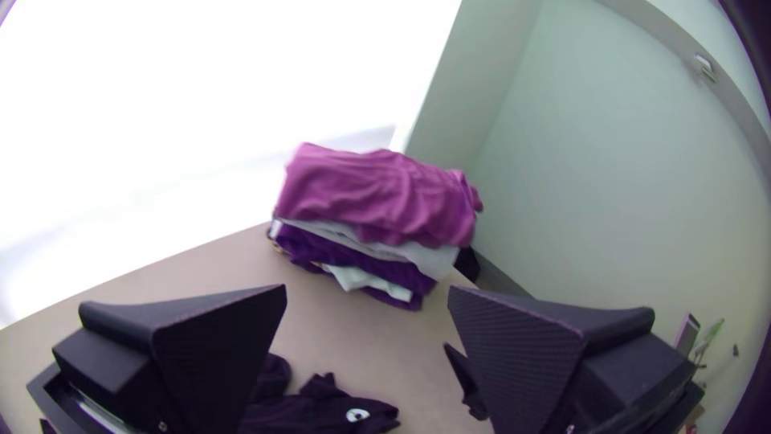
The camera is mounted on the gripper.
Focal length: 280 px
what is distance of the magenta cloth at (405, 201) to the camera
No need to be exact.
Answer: The magenta cloth at (405, 201) sits about 42 cm away.
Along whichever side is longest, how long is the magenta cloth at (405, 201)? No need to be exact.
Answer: That's around 31 cm.
